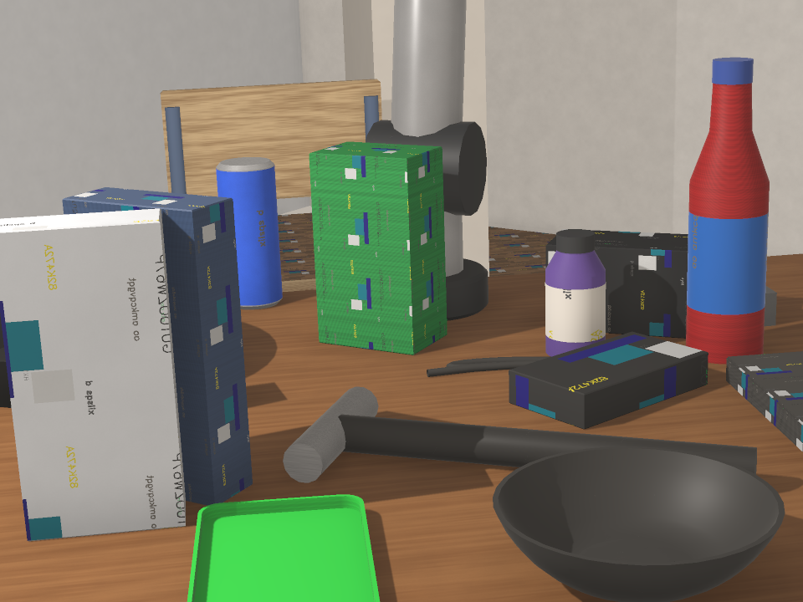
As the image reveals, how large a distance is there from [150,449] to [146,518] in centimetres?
4.4

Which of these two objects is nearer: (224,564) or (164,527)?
(224,564)

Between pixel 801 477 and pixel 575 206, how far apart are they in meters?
4.187

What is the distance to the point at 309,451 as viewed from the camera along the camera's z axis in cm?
85.9

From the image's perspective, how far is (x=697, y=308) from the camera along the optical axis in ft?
3.491

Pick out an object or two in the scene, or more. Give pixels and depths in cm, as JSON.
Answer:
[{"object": "box", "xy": [91, 373], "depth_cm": 77.6}]

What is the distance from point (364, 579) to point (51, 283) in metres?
0.237

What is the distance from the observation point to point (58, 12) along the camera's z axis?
4.529m

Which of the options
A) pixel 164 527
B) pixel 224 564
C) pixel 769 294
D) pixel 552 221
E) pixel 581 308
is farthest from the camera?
pixel 552 221

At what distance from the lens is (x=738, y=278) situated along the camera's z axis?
104.2 centimetres

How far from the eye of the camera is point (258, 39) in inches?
210.20

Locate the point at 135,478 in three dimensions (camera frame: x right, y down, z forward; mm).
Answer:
(-155, 103, 797)

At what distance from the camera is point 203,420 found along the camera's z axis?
821 mm

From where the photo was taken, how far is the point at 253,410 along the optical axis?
99.9 centimetres

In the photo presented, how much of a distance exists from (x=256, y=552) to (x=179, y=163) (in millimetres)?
1914

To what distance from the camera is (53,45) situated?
4.527m

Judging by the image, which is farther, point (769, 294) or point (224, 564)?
point (769, 294)

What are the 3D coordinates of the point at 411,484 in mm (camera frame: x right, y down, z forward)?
(6, 115, 858)
